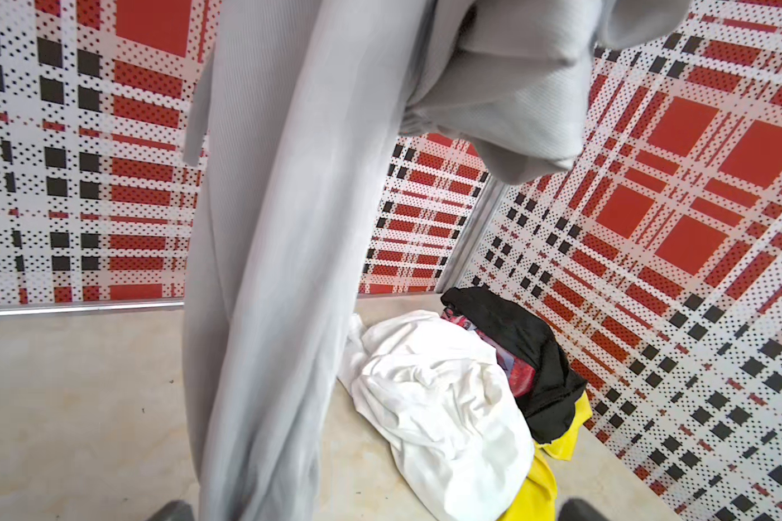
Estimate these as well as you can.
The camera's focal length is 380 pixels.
Would the white cloth at pixel x=421, y=375 be too wide for fingers opened to 90 millimeters? (Y/N)
Y.
Identify the direction, left or right, in which the black cloth at pixel x=521, y=333 must move to be horizontally centred in the picture.
left
